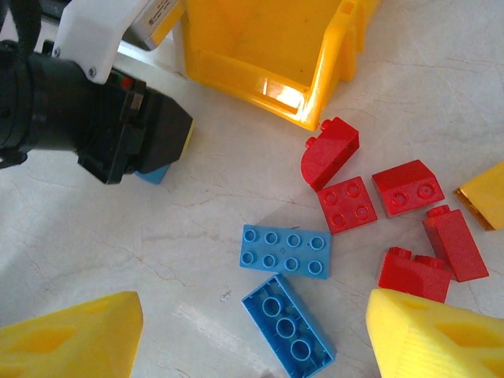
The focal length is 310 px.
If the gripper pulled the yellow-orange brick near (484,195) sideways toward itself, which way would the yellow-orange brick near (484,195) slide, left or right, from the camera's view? left
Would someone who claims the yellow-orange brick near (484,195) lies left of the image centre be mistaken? yes
